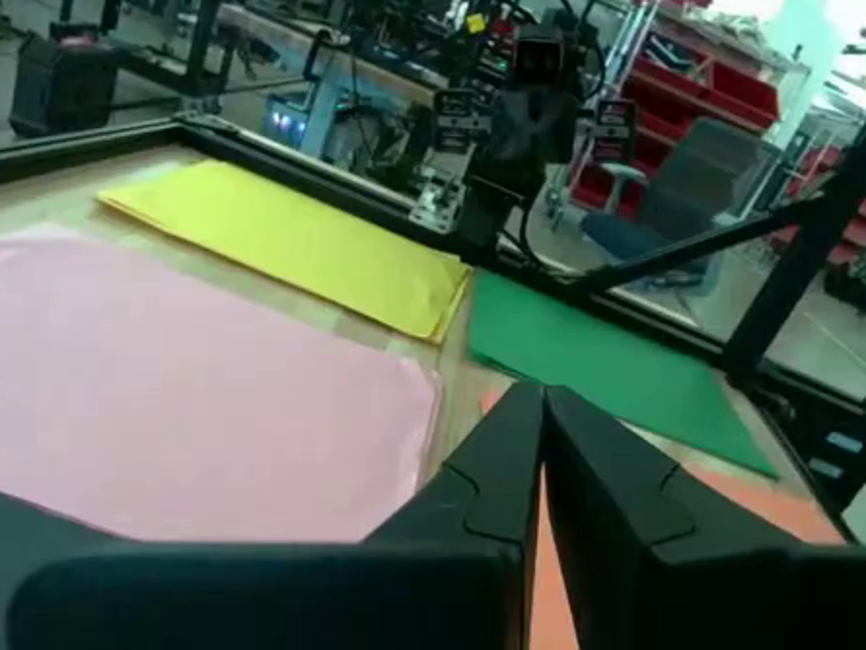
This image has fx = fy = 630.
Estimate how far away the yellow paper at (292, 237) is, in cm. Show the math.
Actual size ≈ 30.2 cm
Opposite edges: (152, 179), (454, 305)
Apparent size = √((454 - 152)² + (305 - 179)²) = 327 px
Depth = focal length · actual size / apparent size = 630 · 30.2 / 327 = 58.2 cm
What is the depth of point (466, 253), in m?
0.754
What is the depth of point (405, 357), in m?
0.483
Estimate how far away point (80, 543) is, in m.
0.247
